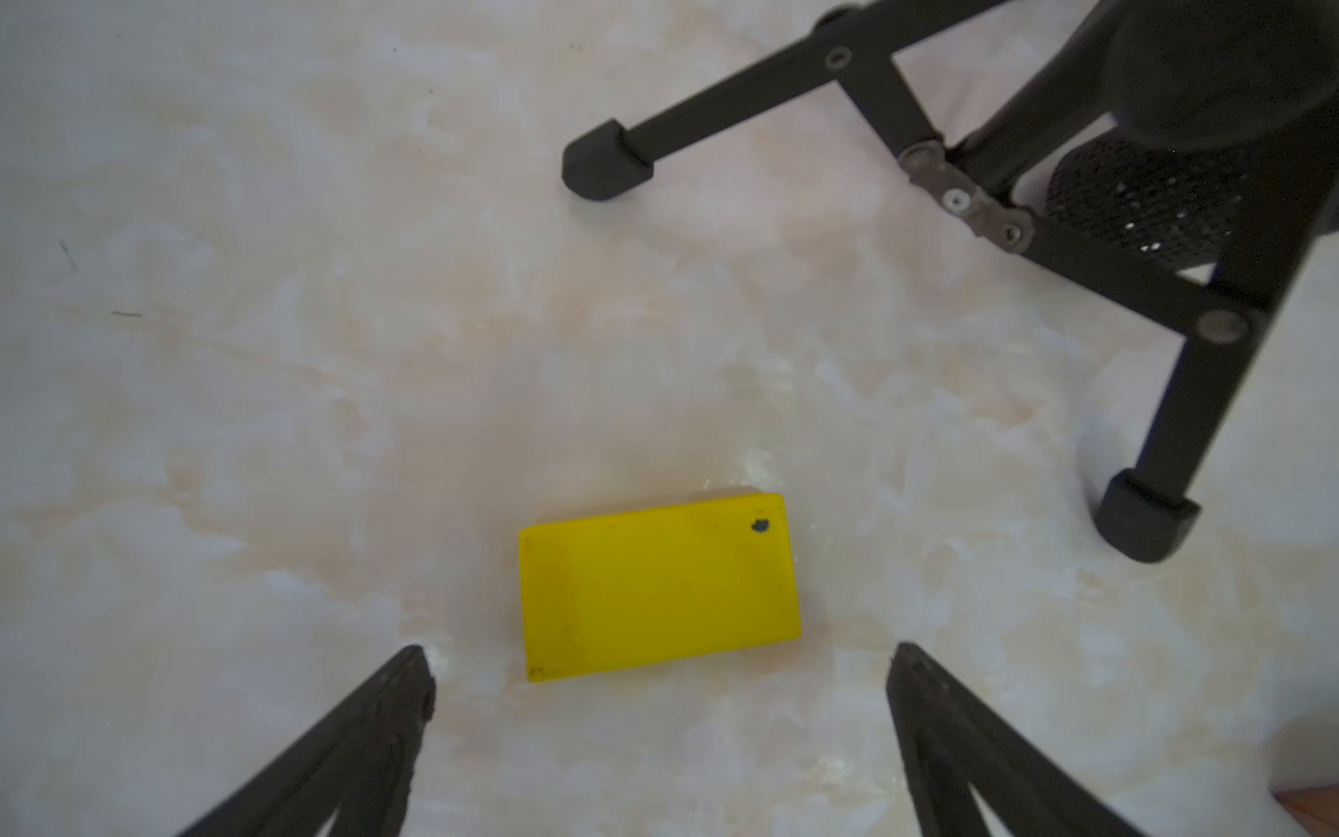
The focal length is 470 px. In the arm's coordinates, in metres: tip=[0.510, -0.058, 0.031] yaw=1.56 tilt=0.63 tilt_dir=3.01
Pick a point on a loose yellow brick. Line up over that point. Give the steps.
Loose yellow brick: at (660, 587)
Where the gripper would land: (661, 663)
Offset right in the picture ≈ 0.000 m
Offset up in the picture ≈ 0.015 m
Picture right, in the arm's axes = (cos(yaw), sin(yaw)) = (cos(1.56), sin(1.56)) = (0.011, 1.000)
Picture up, in the arm's axes = (-sin(yaw), cos(yaw)) = (-1.000, 0.011)
Move = offset right * picture right + offset up * picture up = 0.000 * (0.011, 1.000) + 0.015 * (-1.000, 0.011) = (-0.015, 0.000) m
New position = tip + move = (0.510, -0.058) + (-0.015, 0.000) = (0.495, -0.058) m
Distance to move = sqrt((-0.015)^2 + 0.000^2) = 0.015 m
Already lined up (within 0.02 m)? 0.015 < 0.02, so yes
